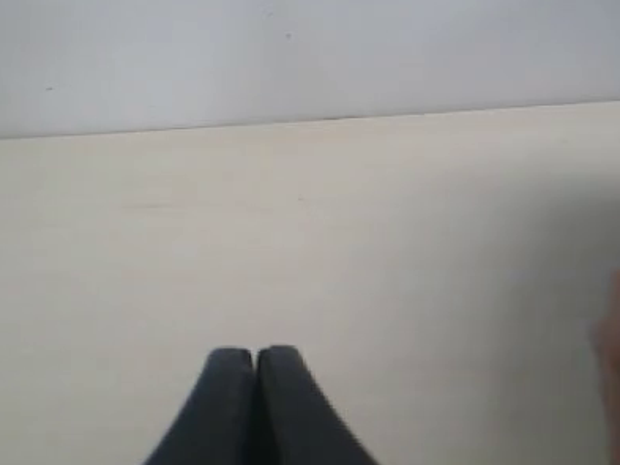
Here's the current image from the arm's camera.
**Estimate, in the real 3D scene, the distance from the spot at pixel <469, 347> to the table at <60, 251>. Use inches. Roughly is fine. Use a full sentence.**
Measured point to point, the spot at pixel <469, 347> and the table at <60, 251> are 10 in apart.

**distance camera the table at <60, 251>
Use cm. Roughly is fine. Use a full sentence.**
The camera sees the table at <60, 251> at a depth of 50 cm.

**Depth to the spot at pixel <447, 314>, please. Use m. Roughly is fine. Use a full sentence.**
From the viewpoint of this photo, the spot at pixel <447, 314> is 0.44 m away.

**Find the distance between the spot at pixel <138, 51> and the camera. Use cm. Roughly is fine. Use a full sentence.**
Looking through the camera, the spot at pixel <138, 51> is about 64 cm away.

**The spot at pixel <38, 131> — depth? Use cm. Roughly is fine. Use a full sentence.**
The z-distance from the camera to the spot at pixel <38, 131> is 67 cm.

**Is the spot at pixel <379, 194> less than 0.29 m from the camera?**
No.

